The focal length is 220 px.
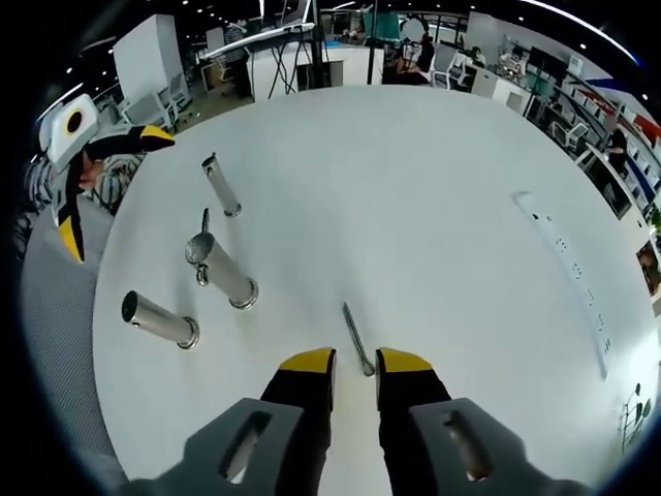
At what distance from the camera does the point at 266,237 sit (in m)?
0.179

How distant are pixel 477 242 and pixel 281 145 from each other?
261 mm

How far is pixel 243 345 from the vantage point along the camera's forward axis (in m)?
0.131

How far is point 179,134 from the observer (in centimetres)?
33.3

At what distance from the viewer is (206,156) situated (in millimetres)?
260

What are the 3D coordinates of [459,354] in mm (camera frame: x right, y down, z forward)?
(81, 72, 127)

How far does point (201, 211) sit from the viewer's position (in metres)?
0.198

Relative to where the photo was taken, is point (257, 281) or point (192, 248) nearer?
point (192, 248)

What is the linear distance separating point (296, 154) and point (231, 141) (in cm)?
13.4

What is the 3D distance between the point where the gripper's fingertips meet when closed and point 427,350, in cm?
5.3

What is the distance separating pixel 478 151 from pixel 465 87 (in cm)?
337.8

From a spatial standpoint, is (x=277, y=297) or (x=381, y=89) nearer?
(x=277, y=297)

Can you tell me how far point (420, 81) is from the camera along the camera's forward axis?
1568 millimetres

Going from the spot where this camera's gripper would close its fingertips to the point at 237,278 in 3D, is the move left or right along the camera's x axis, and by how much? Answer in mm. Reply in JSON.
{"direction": "left", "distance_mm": 72}

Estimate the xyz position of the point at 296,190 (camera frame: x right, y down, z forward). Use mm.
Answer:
(-47, -62, 209)

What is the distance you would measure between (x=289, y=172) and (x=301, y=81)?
217.4 cm

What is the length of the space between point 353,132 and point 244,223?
19.8 cm

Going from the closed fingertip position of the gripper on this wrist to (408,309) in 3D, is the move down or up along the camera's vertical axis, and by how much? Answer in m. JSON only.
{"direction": "up", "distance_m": 0.022}

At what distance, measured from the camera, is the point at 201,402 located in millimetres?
104

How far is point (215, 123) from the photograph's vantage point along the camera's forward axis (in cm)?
33.2

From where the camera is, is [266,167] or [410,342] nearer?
[410,342]

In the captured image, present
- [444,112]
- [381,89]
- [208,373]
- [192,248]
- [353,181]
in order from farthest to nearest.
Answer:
[381,89]
[444,112]
[353,181]
[208,373]
[192,248]

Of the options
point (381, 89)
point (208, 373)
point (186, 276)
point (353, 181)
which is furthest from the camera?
point (381, 89)

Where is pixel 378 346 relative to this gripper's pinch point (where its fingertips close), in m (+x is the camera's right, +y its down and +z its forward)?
(0.019, 0.000, 0.008)

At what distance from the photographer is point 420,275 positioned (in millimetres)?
161

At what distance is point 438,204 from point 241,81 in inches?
149.36

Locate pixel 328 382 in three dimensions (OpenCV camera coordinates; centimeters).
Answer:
(-0.6, 5.5, 8.1)
